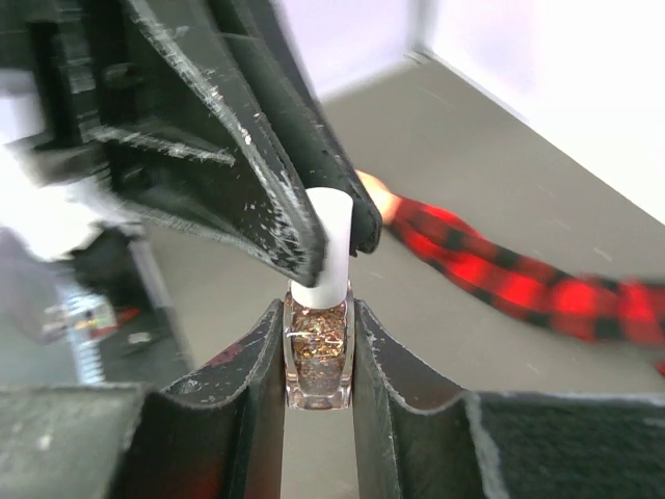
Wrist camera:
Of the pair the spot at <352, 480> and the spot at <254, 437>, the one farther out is the spot at <352, 480>.
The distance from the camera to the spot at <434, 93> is 828mm.
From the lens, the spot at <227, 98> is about 94mm away.
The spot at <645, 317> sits 480mm from the camera.
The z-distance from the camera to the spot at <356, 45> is 871mm.
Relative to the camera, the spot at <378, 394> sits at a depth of 76mm.
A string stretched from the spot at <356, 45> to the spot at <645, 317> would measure 728mm.
